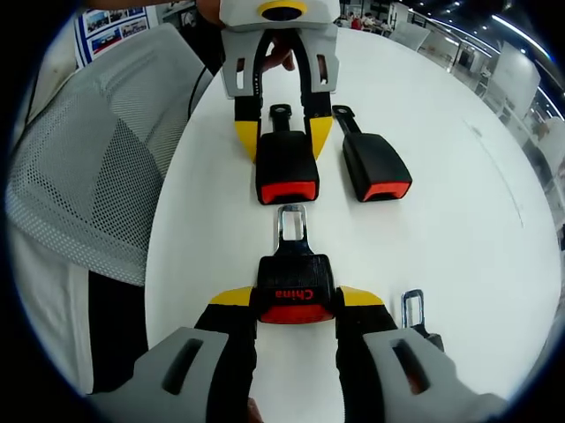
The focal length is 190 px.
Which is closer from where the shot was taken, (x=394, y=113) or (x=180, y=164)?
(x=180, y=164)

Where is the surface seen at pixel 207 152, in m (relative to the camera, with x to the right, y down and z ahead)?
(-0.096, -0.071, 0.202)

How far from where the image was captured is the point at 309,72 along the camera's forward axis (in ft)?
0.410

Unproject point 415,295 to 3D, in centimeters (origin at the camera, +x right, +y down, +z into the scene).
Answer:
(10.3, 6.8, 11.3)

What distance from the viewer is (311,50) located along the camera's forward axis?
110 millimetres

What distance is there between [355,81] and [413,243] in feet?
1.101

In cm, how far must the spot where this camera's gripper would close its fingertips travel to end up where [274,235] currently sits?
5.1

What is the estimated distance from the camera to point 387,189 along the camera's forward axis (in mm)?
145

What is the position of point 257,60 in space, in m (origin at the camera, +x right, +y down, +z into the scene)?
(-0.025, -0.126, 0.118)

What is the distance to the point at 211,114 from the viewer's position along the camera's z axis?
0.246m

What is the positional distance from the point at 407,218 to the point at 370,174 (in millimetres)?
64

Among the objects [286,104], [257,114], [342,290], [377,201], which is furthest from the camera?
[286,104]

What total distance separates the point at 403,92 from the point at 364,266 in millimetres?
380

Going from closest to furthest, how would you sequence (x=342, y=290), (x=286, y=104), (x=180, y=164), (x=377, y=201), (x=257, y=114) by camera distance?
1. (x=342, y=290)
2. (x=257, y=114)
3. (x=377, y=201)
4. (x=180, y=164)
5. (x=286, y=104)

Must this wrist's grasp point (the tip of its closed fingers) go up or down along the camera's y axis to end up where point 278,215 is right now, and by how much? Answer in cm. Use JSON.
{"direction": "up", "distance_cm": 5.8}

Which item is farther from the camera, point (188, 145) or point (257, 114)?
point (188, 145)

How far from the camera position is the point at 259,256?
0.470 feet

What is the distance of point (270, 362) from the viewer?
0.336 ft

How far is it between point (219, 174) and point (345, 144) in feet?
0.435

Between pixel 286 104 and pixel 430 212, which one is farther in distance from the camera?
pixel 286 104

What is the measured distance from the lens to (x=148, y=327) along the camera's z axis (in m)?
0.107

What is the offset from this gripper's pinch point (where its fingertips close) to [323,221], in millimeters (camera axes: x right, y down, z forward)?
(27, -53, 31)

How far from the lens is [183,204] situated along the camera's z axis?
0.548ft

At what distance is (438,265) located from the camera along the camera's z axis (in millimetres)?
132

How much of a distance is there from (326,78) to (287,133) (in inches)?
2.53

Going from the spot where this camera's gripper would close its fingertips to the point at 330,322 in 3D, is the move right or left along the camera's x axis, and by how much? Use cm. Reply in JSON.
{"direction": "right", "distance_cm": 2.8}

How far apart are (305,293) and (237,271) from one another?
58mm
